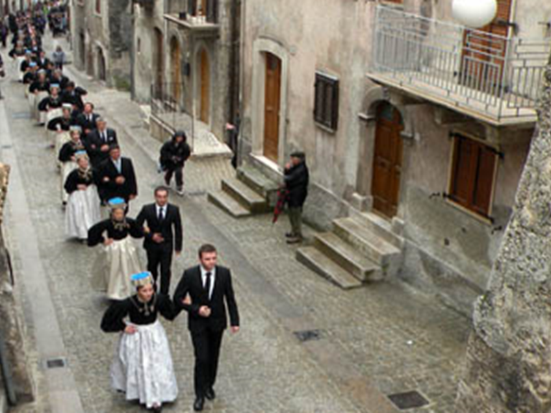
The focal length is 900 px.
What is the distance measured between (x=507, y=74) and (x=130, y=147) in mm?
13776

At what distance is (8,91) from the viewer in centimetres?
3101

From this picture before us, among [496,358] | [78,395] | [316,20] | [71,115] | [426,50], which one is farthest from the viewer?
[71,115]

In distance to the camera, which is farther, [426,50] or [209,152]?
[209,152]

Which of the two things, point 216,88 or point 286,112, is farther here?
point 216,88

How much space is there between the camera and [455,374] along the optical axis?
34.4 ft

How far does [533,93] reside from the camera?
1043 cm

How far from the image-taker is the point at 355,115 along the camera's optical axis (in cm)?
1403

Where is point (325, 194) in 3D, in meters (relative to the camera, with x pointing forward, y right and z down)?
(15.28, 0.85, -0.20)

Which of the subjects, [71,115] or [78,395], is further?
[71,115]

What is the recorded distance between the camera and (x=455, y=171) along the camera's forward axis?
39.9ft

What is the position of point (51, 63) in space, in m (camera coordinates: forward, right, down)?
(27.99, -6.97, -4.46)

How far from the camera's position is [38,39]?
38.4 metres

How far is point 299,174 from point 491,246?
12.5 feet

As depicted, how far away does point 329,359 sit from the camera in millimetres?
10834

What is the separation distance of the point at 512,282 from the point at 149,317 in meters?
3.58

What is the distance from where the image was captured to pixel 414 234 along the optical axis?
13002mm

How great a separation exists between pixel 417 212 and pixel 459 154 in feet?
4.01

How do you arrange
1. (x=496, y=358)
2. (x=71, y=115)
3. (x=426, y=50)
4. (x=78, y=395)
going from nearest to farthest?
(x=496, y=358) < (x=78, y=395) < (x=426, y=50) < (x=71, y=115)

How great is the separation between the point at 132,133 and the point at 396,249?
12.4 metres

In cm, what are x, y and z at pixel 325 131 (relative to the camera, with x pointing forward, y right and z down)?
(1502, 83, -125)

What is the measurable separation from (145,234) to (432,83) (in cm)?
409

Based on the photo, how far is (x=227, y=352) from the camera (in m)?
10.9
